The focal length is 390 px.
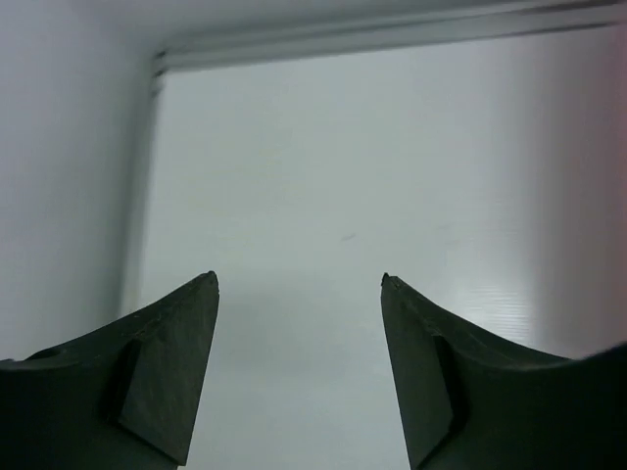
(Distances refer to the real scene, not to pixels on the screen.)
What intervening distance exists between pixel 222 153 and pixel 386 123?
19.7 cm

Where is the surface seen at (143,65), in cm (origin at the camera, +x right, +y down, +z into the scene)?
(-26.7, -26.2, 58.5)

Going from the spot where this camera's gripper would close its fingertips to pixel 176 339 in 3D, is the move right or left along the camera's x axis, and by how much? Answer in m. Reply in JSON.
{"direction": "left", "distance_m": 0.031}

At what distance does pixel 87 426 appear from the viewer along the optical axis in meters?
0.065

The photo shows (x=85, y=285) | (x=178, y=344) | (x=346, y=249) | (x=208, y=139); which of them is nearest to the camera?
(x=178, y=344)

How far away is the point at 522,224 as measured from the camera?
1.247 ft

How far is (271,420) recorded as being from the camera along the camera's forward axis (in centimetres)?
39.4

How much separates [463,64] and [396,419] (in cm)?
38.4

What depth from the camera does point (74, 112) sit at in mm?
496

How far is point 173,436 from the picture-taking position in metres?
0.102

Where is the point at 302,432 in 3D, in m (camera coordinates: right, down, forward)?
(-0.015, 0.199, 0.386)

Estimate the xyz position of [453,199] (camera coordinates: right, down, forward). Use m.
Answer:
(0.142, -0.038, 0.399)

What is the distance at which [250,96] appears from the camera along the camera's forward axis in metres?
0.474

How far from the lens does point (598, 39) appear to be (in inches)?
15.73

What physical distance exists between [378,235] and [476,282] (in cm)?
10.8

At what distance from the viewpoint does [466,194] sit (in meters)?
0.397

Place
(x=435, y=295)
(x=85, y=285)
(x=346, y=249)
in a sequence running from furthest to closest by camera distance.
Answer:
(x=85, y=285) → (x=346, y=249) → (x=435, y=295)

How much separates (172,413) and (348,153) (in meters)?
0.367

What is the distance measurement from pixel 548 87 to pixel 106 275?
0.597 m

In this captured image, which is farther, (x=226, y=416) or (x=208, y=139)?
(x=208, y=139)

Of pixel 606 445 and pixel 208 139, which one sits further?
pixel 208 139

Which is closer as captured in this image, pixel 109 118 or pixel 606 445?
pixel 606 445

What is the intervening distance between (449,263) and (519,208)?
90 millimetres

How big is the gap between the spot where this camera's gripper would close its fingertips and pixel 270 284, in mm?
279

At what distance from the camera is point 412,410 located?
103 mm

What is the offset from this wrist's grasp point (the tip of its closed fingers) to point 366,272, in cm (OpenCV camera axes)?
(5.9, 2.0, 25.4)

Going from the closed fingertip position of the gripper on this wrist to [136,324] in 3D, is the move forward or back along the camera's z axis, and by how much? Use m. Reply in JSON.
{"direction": "back", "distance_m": 0.057}
